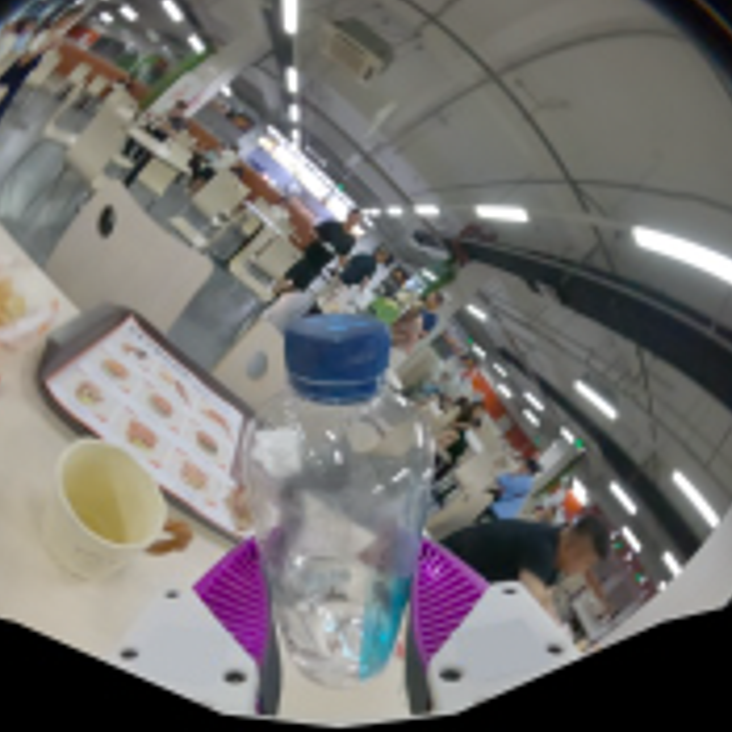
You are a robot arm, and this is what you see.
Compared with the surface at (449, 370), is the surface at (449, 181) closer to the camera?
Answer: Yes.
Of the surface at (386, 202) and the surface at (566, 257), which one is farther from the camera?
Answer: surface at (386, 202)
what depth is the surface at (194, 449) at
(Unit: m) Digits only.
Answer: 0.45
